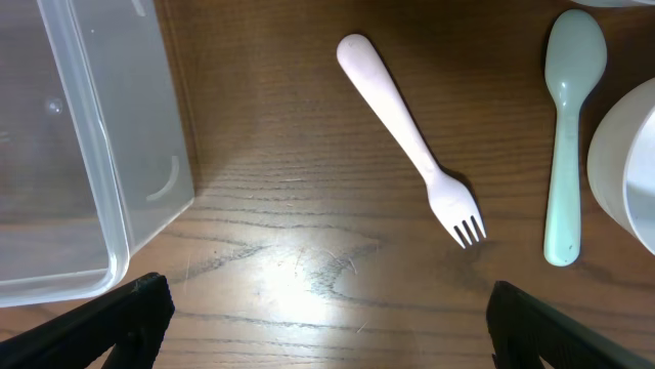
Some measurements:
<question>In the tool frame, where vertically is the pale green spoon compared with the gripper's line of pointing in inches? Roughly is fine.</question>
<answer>2 in up.</answer>
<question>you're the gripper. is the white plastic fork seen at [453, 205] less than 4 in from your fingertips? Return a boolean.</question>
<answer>False</answer>
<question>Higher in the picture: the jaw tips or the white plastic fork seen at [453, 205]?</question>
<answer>The white plastic fork seen at [453, 205].</answer>
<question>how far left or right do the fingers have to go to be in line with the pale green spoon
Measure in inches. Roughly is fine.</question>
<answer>6 in right.</answer>
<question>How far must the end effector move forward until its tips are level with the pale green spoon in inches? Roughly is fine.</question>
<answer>5 in.</answer>
